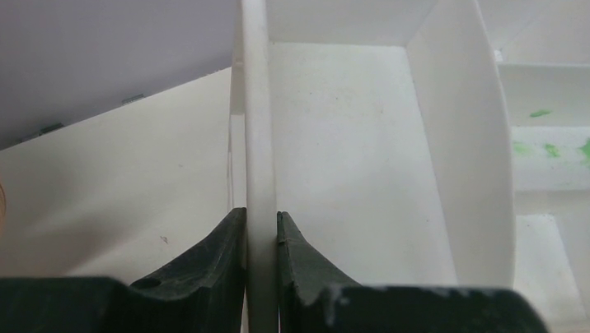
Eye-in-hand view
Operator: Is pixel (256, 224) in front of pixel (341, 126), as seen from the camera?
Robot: Yes.
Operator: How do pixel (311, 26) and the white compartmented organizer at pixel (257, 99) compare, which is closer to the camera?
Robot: white compartmented organizer at pixel (257, 99)
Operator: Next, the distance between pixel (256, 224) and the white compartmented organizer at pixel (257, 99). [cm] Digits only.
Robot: 3.8
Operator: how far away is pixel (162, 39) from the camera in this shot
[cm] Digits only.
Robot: 34.3
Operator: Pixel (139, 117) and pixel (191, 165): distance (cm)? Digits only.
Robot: 8.0
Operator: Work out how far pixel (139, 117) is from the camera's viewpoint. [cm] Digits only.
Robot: 37.8
